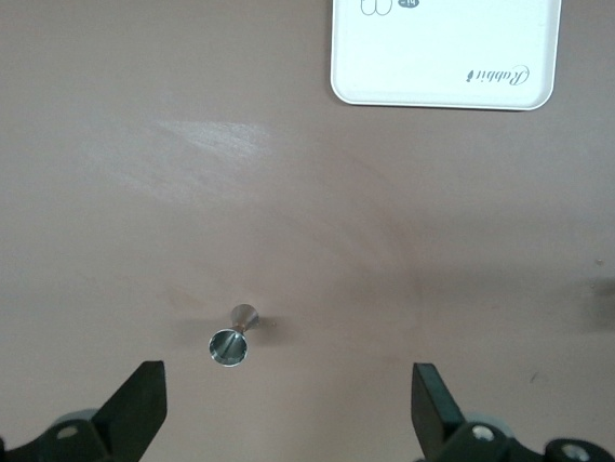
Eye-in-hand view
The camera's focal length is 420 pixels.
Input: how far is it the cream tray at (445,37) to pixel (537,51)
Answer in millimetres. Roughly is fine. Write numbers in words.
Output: One hundred twenty-nine millimetres.
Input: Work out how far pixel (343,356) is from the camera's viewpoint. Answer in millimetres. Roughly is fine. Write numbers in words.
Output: Six hundred thirty-one millimetres.
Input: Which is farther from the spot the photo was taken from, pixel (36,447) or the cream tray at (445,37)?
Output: The cream tray at (445,37).
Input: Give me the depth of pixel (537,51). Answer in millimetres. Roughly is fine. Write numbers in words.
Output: Five hundred sixty-eight millimetres.
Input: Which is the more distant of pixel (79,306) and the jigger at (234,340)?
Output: Pixel (79,306).
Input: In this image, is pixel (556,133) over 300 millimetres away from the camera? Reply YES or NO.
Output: YES.
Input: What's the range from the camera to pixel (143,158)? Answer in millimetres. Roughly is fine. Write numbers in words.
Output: Five hundred ninety-seven millimetres.
